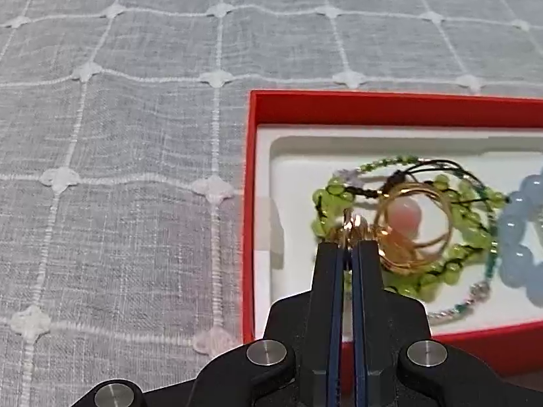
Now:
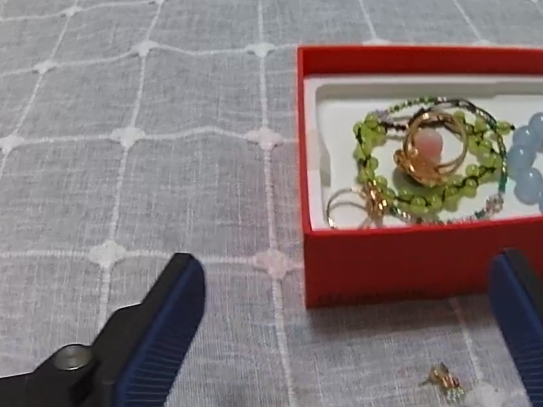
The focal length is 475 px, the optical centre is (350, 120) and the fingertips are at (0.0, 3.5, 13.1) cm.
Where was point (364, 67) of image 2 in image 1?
[331, 116]
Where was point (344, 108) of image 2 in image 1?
[305, 166]
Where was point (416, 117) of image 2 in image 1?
[392, 182]
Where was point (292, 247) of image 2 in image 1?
[240, 325]
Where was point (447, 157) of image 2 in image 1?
[426, 234]
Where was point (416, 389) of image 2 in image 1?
out of view
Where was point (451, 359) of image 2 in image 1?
out of view
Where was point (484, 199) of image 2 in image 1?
[468, 287]
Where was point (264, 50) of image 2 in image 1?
[220, 80]
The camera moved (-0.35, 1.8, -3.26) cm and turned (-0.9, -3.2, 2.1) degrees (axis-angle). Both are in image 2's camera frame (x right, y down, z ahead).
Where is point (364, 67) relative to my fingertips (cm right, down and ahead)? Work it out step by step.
In image 1: (331, 116)
Lens distortion: small
With the camera's turn undone = (331, 116) rotated by (0.9, 3.2, -2.1) degrees = (357, 109)
Disparity in y = 109 − 67 = 42 px
Pixels from centre = 109 − 120 = -11 px
Depth = (focal length × move down − pixels from centre × move ahead) / disparity = (475 × 1.8 − (-11) × (-3.26)) / 42 = (855 − 35.86) / 42 = 819.14 / 42 = 19.5 cm
Right of the camera = (x − centre x) × depth / focal length = (364 − 350) × 19.5 / 475 = 0.6 cm
Down from the camera = (y − centre y) × depth / focal length = (67 − 120) × 19.5 / 475 = -2.2 cm
Offset = (right, down, depth) − fingertips = (0.6, -2.2, 19.5) − (0.0, 3.5, 13.1) = (0.6, -5.7, 6.4) cm
Between the fingers? no
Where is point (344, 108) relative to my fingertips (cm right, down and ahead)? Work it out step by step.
In image 1: (305, 166)
Lens distortion: small
With the camera's turn undone = (305, 166) rotated by (0.9, 3.2, -2.1) degrees = (333, 159)
Disparity in y = 159 − 108 = 51 px
Pixels from centre = 159 − 120 = 39 px
Depth = (focal length × move down − pixels from centre × move ahead) / disparity = (475 × 1.8 − 39 × (-3.26)) / 51 = (855 − (-127.14)) / 51 = 982.14 / 51 = 19.3 cm
Right of the camera = (x − centre x) × depth / focal length = (344 − 350) × 19.3 / 475 = -0.2 cm
Down from the camera = (y − centre y) × depth / focal length = (108 − 120) × 19.3 / 475 = -0.5 cm
Offset = (right, down, depth) − fingertips = (-0.2, -0.5, 19.3) − (0.0, 3.5, 13.1) = (-0.2, -4.0, 6.2) cm
Between the fingers? no
